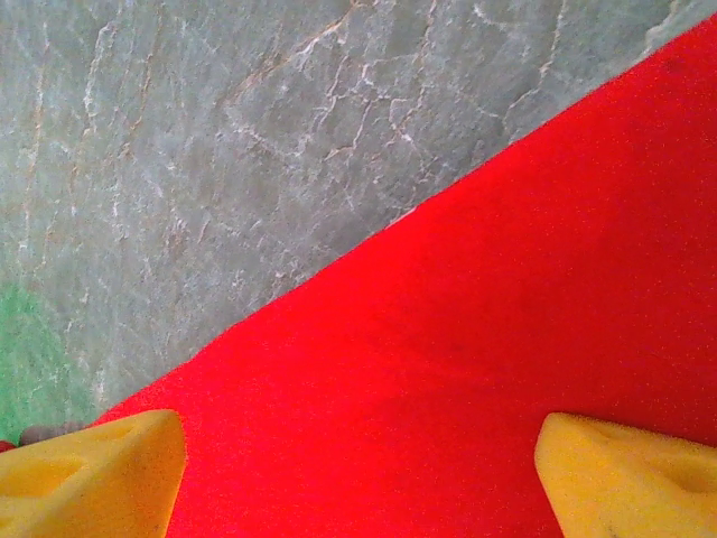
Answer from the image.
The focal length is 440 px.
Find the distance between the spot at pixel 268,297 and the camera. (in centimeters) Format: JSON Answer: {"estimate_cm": 13.5}
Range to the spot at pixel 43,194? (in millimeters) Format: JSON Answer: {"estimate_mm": 213}
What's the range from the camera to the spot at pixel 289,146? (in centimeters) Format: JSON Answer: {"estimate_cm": 11.7}
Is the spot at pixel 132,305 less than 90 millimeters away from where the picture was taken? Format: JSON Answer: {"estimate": false}
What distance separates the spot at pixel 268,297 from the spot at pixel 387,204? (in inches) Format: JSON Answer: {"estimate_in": 2.1}
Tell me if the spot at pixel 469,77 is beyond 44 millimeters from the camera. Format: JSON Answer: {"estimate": true}
